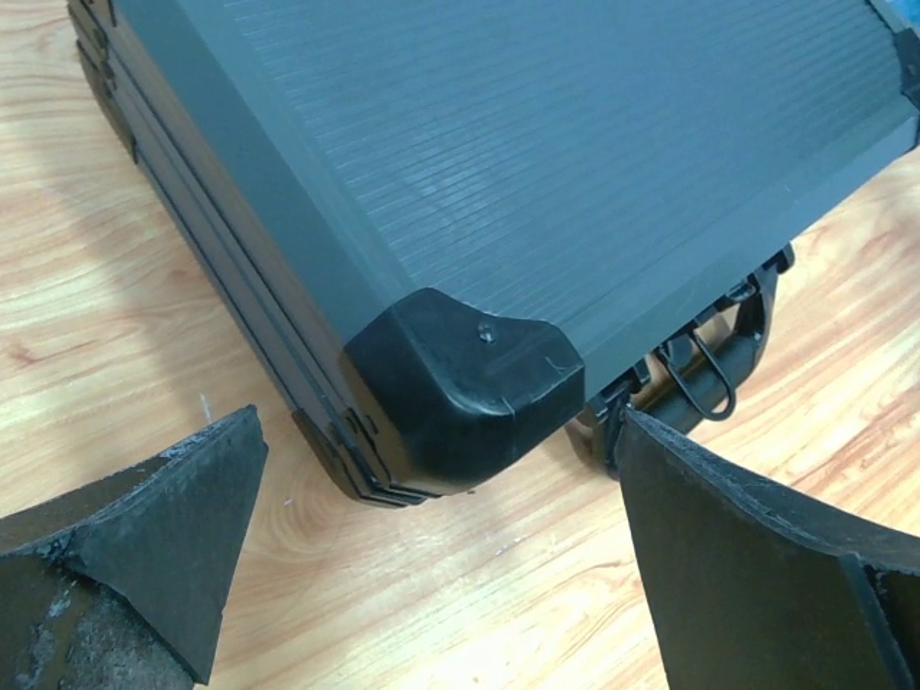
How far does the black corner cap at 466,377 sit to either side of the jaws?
right by 0.6 centimetres
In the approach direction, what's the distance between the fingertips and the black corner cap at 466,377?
1.0 centimetres
